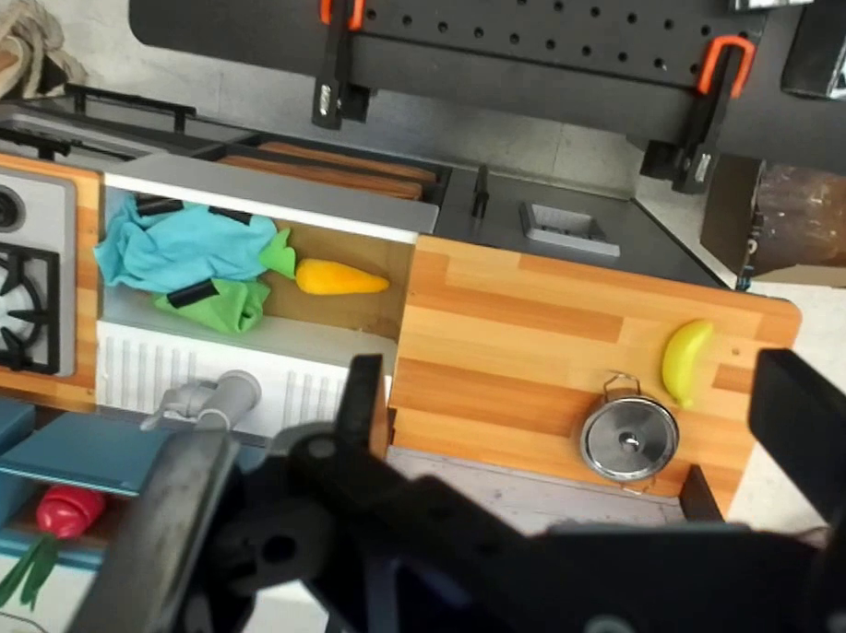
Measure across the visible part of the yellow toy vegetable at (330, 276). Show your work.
Physical size ≈ 9.5 cm
Endpoints: (295, 276), (380, 276)
Apparent size = 380 − 295 = 85 px
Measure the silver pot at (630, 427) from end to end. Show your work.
Physical size ≈ 10.1 cm
Endpoints: (591, 468), (657, 402)
Apparent size = √((657 − 591)² + (468 − 402)²) = 93 px
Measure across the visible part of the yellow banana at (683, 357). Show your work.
Physical size ≈ 8.1 cm
Endpoints: (672, 396), (695, 321)
Apparent size = √((695 − 672)² + (396 − 321)²) = 78 px
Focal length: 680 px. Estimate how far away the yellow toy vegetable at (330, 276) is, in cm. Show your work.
Depth = focal length × physical size ÷ apparent size = 680 × 9.5 ÷ 85 = 76.0 cm
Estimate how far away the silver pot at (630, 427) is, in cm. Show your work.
Depth = focal length × physical size ÷ apparent size = 680 × 10.1 ÷ 93 = 73.8 cm
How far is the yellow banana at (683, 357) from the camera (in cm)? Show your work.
Depth = focal length × physical size ÷ apparent size = 680 × 8.1 ÷ 78 = 70.6 cm
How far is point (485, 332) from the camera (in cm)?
71.5
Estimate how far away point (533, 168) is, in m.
1.238
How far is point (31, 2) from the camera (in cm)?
118.5
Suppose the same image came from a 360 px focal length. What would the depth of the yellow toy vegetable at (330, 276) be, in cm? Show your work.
Depth = focal length × physical size ÷ apparent size = 360 × 9.5 ÷ 85 = 40.2 cm
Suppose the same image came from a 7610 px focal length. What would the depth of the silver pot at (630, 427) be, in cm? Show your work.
Depth = focal length × physical size ÷ apparent size = 7610 × 10.1 ÷ 93 = 826.5 cm
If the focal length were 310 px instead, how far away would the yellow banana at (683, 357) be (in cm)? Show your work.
Depth = focal length × physical size ÷ apparent size = 310 × 8.1 ÷ 78 = 32.2 cm
